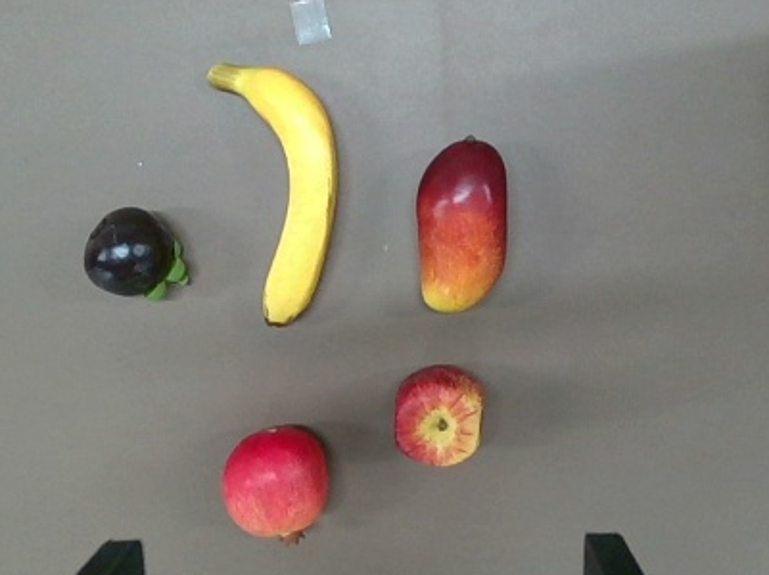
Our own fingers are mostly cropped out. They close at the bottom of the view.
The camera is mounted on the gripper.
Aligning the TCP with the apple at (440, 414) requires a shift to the right.
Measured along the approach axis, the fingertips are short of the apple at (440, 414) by 35.2 cm.
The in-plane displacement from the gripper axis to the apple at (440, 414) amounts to 2.6 cm to the right and 6.8 cm down.
